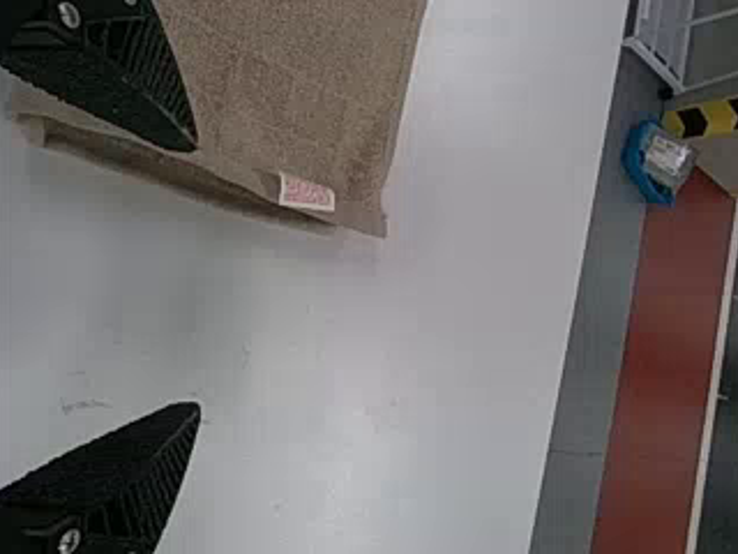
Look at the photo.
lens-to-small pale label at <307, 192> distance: 24.9 centimeters
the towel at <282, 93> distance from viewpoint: 25.3 centimeters
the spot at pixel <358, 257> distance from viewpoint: 28.7 centimeters
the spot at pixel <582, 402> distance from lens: 177.5 centimeters
